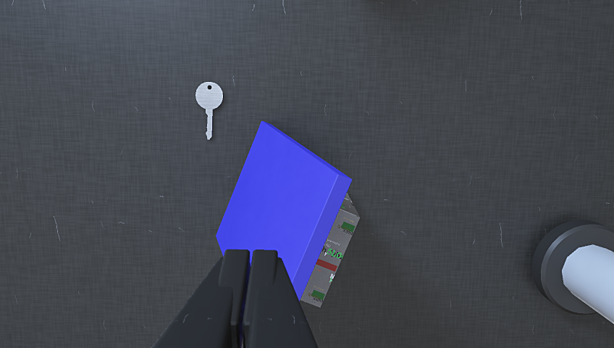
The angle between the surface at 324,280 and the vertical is 90 deg.
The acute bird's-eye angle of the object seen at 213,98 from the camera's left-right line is 76 deg.
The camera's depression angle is 81 deg.
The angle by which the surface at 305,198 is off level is 70 deg.
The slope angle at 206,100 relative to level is 0 deg.
